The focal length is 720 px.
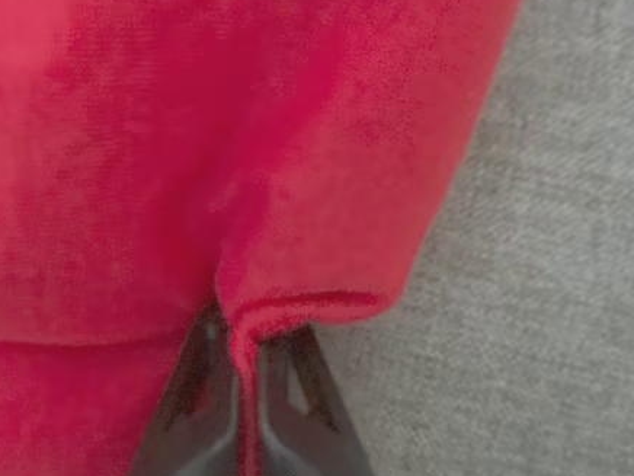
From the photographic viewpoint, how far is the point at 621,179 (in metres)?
0.095

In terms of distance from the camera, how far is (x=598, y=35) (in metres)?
0.095

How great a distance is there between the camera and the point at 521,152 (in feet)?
0.313

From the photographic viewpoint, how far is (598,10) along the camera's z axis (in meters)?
0.096

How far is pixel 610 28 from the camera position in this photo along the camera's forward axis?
3.76 inches

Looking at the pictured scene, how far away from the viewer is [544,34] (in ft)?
0.314

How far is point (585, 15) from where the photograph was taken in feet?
0.314
